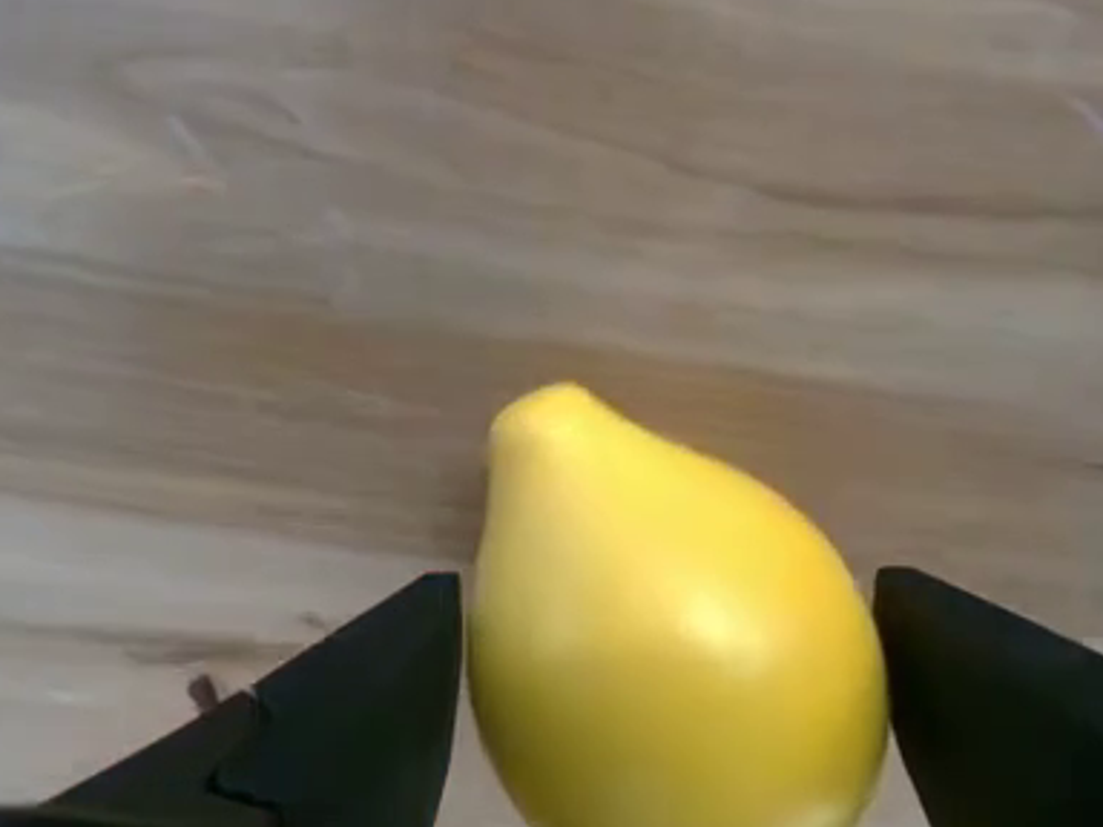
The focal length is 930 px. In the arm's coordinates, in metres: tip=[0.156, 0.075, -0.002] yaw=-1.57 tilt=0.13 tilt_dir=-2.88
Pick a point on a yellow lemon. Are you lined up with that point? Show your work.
Yellow lemon: at (667, 656)
Where the gripper would land: (685, 599)
Error right in the picture ≈ -0.004 m
Error up in the picture ≈ 0.010 m, after correcting for the viewing angle (in raw pixels, the point is below the landing spot)
Picture right, in the arm's axes = (cos(yaw), sin(yaw)) = (cos(-1.57), sin(-1.57)) = (0.001, -1.000)
Picture up, in the arm's axes = (-sin(yaw), cos(yaw)) = (1.000, 0.001)
Move = error right × picture right + error up × picture up = -0.004 × (0.001, -1.000) + 0.010 × (1.000, 0.001) = (0.010, 0.004) m
Target = tip + move = (0.156, 0.075) + (0.010, 0.004) = (0.166, 0.079) m
Length of the move = √(0.010² + 0.004²) = 0.011 m
Lined up (within 0.02 m)? 0.011 < 0.02, so yes
